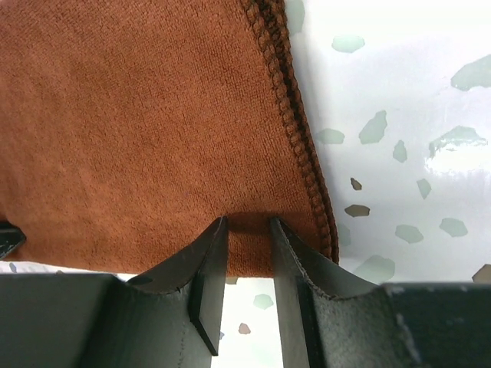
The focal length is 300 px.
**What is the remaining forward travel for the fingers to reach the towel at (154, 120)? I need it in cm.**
4.2cm.

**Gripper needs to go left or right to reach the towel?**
Left.

